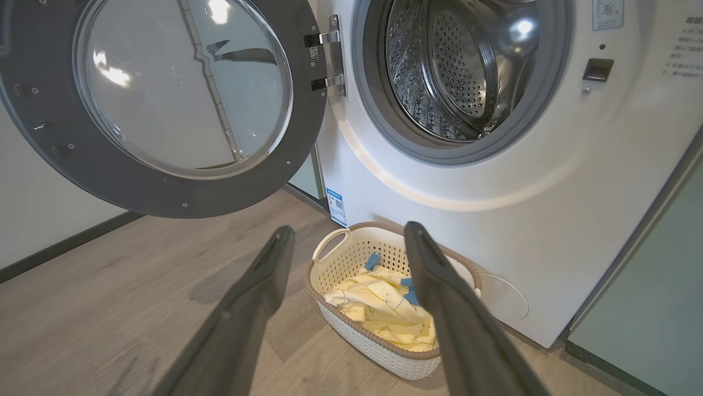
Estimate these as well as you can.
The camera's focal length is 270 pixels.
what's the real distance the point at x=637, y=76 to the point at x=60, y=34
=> ~61 centimeters.
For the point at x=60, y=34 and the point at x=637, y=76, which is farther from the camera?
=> The point at x=60, y=34.
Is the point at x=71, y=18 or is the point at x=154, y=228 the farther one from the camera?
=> The point at x=154, y=228.
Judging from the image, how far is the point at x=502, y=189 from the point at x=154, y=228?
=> ~109 centimeters.
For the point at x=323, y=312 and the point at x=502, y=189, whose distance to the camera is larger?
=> The point at x=323, y=312.
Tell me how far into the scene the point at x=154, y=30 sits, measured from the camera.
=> ~34 centimeters.
